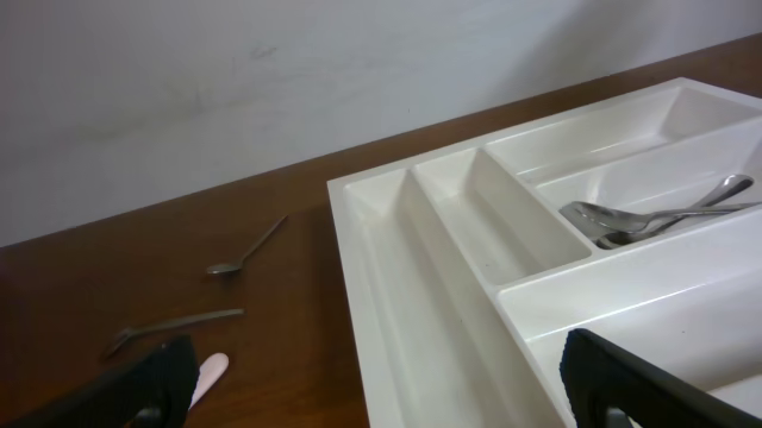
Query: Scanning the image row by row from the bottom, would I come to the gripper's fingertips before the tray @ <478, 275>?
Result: Yes.
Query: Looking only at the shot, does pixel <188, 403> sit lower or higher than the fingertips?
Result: Lower.
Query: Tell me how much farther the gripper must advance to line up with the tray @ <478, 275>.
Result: Approx. 0.150 meters.
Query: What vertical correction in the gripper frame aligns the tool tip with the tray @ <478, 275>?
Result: Down 0.082 meters.
